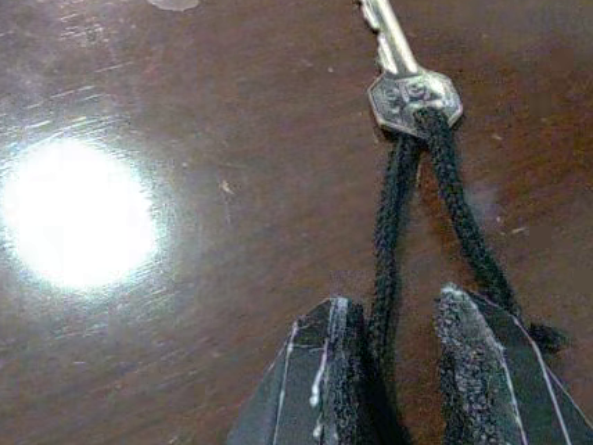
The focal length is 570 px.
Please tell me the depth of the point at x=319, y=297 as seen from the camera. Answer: Relative to the camera, the point at x=319, y=297 sits at a depth of 4.7in.
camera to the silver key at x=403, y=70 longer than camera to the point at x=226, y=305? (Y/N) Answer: Y
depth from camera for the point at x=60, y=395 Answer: The point at x=60, y=395 lies at roughly 4.3in from the camera.
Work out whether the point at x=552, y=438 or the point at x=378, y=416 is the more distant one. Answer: When the point at x=552, y=438 and the point at x=378, y=416 are compared by camera distance, the farther is the point at x=378, y=416.
